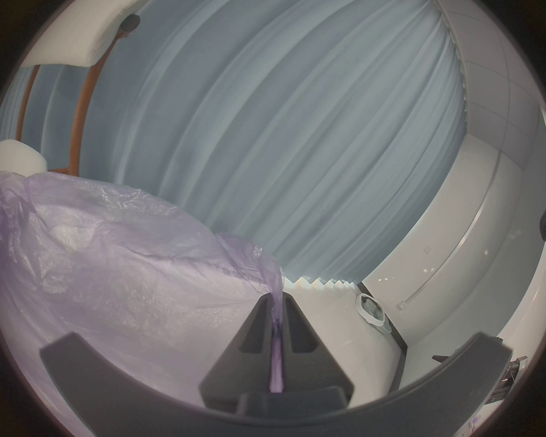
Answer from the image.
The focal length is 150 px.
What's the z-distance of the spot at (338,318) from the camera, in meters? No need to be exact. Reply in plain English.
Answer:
In camera coordinates, the spot at (338,318) has a depth of 0.97 m.
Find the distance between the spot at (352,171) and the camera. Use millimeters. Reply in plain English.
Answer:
Seen from the camera, the spot at (352,171) lies at a depth of 596 mm.
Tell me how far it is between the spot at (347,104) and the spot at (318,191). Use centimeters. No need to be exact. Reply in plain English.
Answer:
The straight-line distance between the spot at (347,104) and the spot at (318,191) is 37 cm.
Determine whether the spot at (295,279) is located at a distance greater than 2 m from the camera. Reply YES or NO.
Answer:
NO
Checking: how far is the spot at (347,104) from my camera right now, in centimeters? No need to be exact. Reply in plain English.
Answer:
The camera sees the spot at (347,104) at a depth of 44 cm.
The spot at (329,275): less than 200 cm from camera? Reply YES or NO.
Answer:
YES
